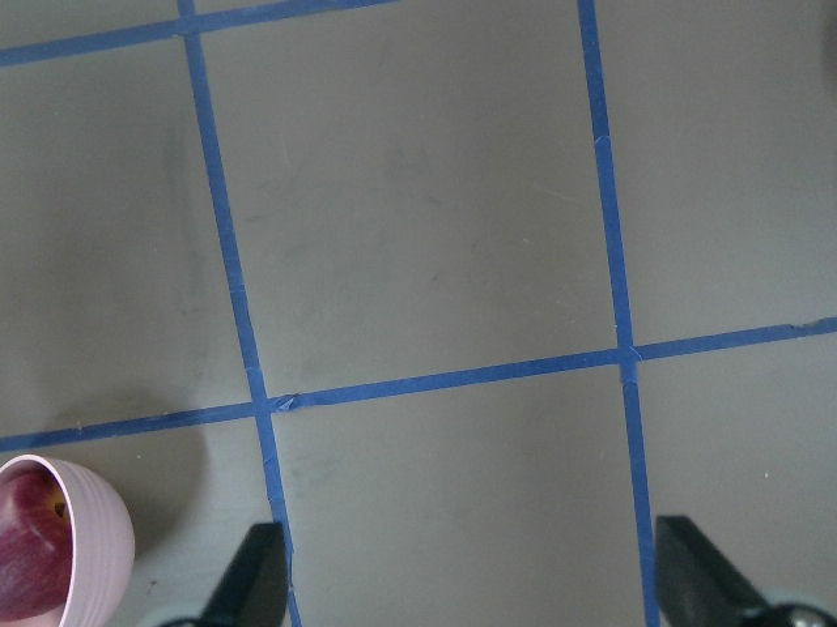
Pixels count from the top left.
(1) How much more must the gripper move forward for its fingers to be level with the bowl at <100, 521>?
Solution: approximately 180 mm
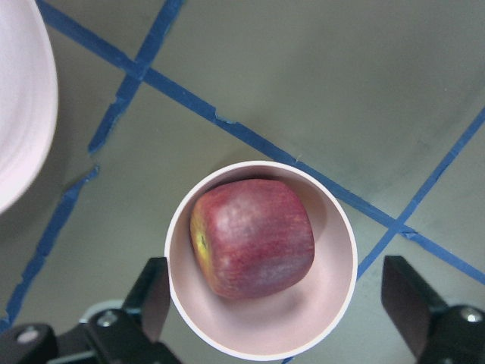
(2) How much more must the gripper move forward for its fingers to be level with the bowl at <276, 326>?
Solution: approximately 63 mm
